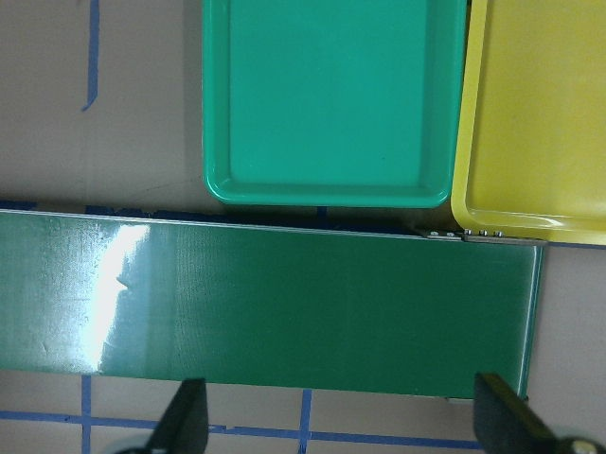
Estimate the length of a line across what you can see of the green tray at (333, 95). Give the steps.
Physical size: about 25.0 cm
Edge pixels: (204, 103), (459, 103)
Size in the image = 459 - 204 = 255 px
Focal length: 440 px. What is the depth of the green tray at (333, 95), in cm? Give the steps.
Distance from the camera = focal length * physical size / size in the image = 440 * 25.0 / 255 = 43.1 cm
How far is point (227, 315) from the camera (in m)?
0.41
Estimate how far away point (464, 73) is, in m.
0.43
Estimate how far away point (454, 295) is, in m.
0.41
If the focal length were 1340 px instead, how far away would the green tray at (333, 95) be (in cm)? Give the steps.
Distance from the camera = focal length * physical size / size in the image = 1340 * 25.0 / 255 = 131.4 cm
